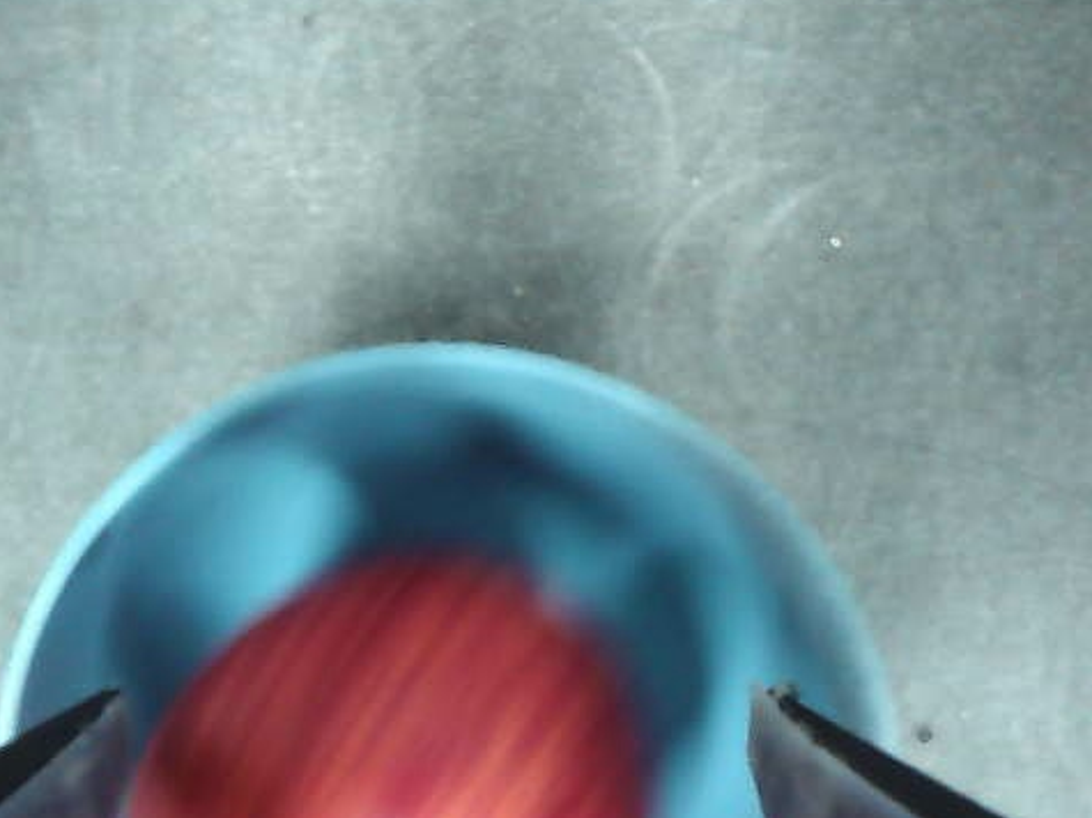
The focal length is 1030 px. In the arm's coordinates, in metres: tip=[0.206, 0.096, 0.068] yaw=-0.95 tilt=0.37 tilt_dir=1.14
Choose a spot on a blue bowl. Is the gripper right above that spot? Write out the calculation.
Blue bowl: pixel (743, 587)
Going straight down, the gripper lands at: (449, 716)
Gap right in the picture: about 0.039 m
Gap up in the picture: about 0.014 m
Picture right, in the arm's axes = (cos(yaw), sin(yaw)) = (cos(-0.95), sin(-0.95)) = (0.582, -0.813)
Picture up, in the arm's axes = (-sin(yaw), cos(yaw)) = (0.813, 0.582)
Move = gap right * picture right + gap up * picture up = 0.039 * (0.582, -0.813) + 0.014 * (0.813, 0.582) = (0.034, -0.024) m
New position = tip + move = (0.206, 0.096) + (0.034, -0.024) = (0.240, 0.072) m
Length of the move = sqrt(0.034^2 + (-0.024)^2) = 0.042 m
Lined up (within 0.02 m)? 0.042 >= 0.02, so no
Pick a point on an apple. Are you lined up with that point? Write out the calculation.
Apple: pixel (385, 809)
Going straight down, the gripper lands at: (449, 716)
Gap right in the picture: about -0.008 m
Gap up in the picture: about -0.011 m
Picture right, in the arm's axes = (cos(yaw), sin(yaw)) = (cos(-0.95), sin(-0.95)) = (0.582, -0.813)
Picture up, in the arm's axes = (-sin(yaw), cos(yaw)) = (0.813, 0.582)
Move = gap right * picture right + gap up * picture up = -0.008 * (0.582, -0.813) + (-0.011) * (0.813, 0.582) = (-0.014, 0.000) m
New position = tip + move = (0.206, 0.096) + (-0.014, 0.000) = (0.192, 0.096) m
Length of the move = sqrt((-0.014)^2 + 0.000^2) = 0.014 m
Lined up (within 0.02 m)? 0.014 < 0.02, so yes
